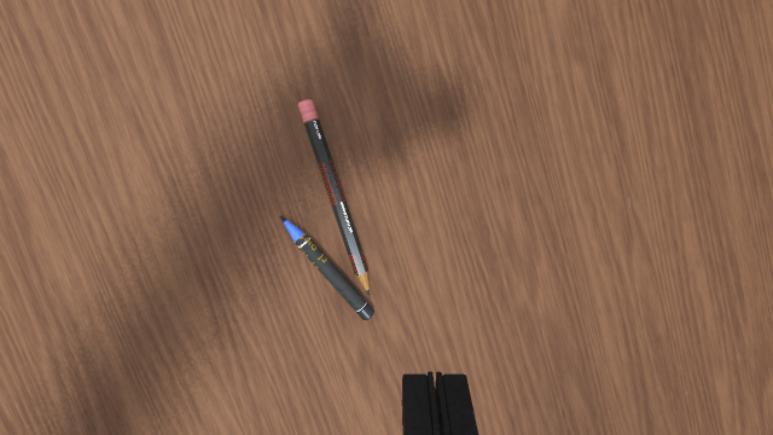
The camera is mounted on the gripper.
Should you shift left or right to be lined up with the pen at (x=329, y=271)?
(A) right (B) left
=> (B)
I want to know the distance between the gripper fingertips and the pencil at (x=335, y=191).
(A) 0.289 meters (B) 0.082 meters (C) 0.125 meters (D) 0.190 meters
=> (D)
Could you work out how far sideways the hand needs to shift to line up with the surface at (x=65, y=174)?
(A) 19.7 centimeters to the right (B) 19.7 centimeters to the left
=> (B)
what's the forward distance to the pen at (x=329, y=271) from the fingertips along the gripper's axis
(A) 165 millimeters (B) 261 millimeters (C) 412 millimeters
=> (A)
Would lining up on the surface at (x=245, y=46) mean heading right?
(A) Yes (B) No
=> (B)
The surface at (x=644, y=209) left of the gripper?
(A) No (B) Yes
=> (A)
